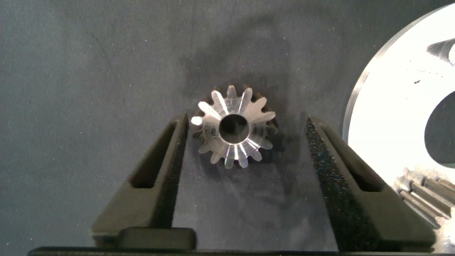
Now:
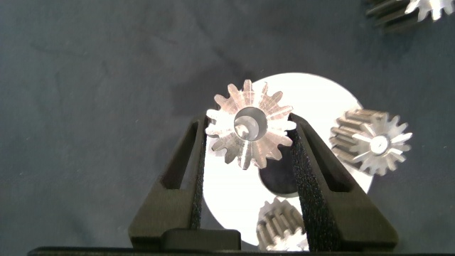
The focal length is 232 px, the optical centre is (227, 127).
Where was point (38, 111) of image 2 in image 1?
[163, 10]
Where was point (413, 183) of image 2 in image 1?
out of view
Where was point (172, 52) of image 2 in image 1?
out of view
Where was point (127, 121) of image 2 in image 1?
[269, 40]
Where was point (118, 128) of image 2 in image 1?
[255, 48]
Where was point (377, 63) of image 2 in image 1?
out of view
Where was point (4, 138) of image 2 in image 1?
[117, 40]
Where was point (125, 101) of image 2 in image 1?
[273, 13]
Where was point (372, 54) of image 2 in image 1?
out of view
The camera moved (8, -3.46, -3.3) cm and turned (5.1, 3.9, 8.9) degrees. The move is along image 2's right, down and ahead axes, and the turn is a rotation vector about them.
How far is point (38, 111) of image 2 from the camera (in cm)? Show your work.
Match in image 1: (163, 10)
Lens distortion: small
Without the rotation = (163, 10) rotated by (-5.1, -3.9, -8.9) degrees = (133, 45)
Disparity in x = 133 - 38 = 95 px
Pixels from centre = 133 - 227 = -94 px
Depth = (focal length * move right - pixels from centre * move ahead) / disparity = (232 * 8 - (-94) * (-3.3)) / 95 = (1856 - 310.2) / 95 = 1545.8 / 95 = 16.3 cm
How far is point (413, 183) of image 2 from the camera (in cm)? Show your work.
Match in image 1: out of view, so can't triangulate
Depth by eye: about 20.1 cm
